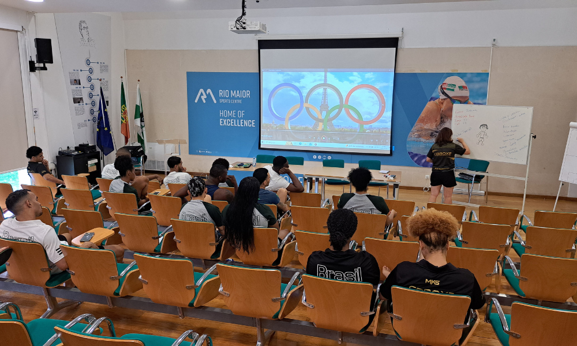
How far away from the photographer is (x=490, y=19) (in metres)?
8.32

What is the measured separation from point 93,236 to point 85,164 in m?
5.95

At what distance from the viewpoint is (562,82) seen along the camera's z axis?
820 centimetres

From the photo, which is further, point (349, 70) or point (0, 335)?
point (349, 70)

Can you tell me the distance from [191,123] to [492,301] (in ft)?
29.2

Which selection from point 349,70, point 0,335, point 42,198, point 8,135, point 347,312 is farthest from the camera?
point 349,70

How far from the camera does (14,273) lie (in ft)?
10.8

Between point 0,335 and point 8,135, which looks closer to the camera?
point 0,335

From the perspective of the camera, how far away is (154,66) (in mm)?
10375

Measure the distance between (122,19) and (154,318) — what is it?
906cm

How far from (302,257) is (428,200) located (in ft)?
15.5

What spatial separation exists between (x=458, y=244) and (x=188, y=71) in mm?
8016

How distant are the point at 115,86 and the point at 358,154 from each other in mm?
6437

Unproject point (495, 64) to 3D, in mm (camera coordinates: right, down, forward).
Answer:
(4393, -2291, 8430)

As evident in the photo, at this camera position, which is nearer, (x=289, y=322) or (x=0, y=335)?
(x=0, y=335)

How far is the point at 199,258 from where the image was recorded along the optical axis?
12.9 ft

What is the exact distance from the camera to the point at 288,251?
12.3 ft

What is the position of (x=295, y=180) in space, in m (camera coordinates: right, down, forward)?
(0.10, 0.11, 5.74)

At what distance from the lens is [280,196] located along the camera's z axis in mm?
5414

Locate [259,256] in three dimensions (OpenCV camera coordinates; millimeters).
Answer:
(-268, 781, 3729)

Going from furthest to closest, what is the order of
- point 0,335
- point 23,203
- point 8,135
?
point 8,135
point 23,203
point 0,335

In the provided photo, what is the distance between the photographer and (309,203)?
18.1 feet

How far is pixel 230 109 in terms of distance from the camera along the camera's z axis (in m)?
10.1
